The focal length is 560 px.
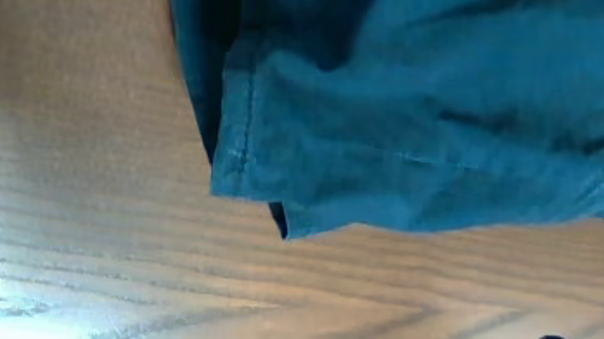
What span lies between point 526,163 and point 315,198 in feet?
0.46

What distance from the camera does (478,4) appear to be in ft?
1.01

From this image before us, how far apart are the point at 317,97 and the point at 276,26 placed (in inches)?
1.51

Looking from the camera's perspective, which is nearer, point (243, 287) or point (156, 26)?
point (156, 26)

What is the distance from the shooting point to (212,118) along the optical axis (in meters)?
0.26

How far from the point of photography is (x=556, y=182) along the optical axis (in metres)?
0.35

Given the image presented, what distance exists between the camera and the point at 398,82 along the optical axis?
0.950 feet

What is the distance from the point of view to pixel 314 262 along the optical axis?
298 mm

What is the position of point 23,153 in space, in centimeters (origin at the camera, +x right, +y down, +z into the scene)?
(-11.3, -0.7, 22.1)

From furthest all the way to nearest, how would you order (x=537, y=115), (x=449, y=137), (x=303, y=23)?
1. (x=537, y=115)
2. (x=449, y=137)
3. (x=303, y=23)

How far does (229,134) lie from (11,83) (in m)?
0.09

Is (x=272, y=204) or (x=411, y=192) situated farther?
(x=411, y=192)

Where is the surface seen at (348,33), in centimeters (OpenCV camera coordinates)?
(2.2, -6.5, 27.2)

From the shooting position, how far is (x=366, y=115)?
11.20 inches

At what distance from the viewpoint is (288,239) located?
11.30 inches

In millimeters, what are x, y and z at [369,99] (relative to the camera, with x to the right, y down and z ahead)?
(33, -35, 284)

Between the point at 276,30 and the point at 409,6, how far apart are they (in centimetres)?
7.3

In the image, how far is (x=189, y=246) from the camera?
0.861 feet

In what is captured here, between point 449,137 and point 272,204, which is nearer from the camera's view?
point 272,204

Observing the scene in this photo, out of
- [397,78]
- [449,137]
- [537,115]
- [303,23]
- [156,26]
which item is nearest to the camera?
[156,26]

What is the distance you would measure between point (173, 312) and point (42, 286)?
6.2 centimetres

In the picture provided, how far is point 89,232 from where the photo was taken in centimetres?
23.9

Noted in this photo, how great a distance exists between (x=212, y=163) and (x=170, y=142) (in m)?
0.02
